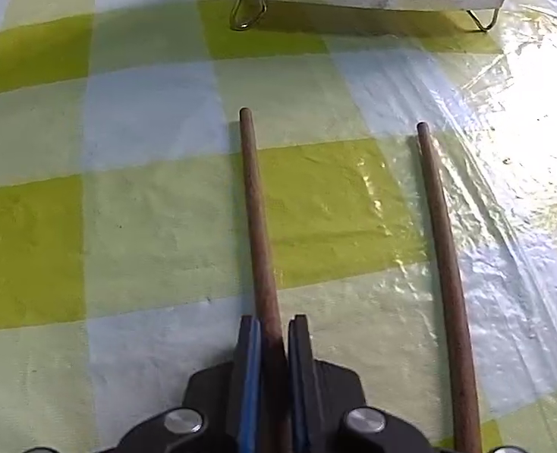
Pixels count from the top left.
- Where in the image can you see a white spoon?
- No white spoon in view
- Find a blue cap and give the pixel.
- No blue cap visible
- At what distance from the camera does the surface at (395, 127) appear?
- Roughly 192 millimetres
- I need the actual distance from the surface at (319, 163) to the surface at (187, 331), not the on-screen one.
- Roughly 80 millimetres
